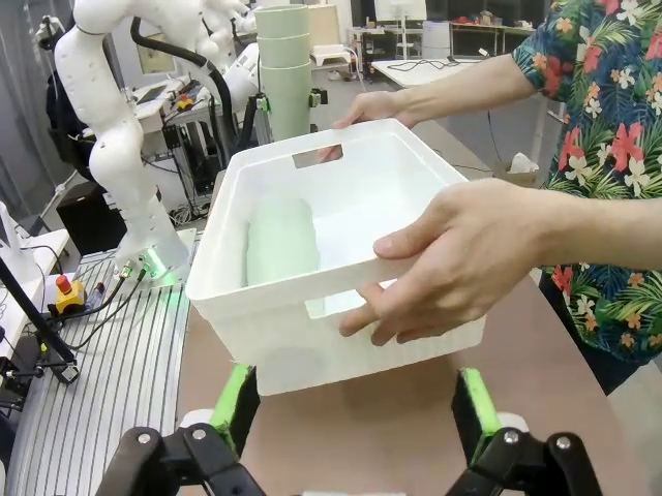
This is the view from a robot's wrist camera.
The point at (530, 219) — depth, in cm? 21.7 cm
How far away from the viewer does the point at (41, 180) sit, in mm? 3255 mm
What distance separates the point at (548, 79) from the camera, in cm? 49.7 cm
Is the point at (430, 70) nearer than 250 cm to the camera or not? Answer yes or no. Yes
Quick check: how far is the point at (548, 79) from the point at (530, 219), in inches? 18.1 in
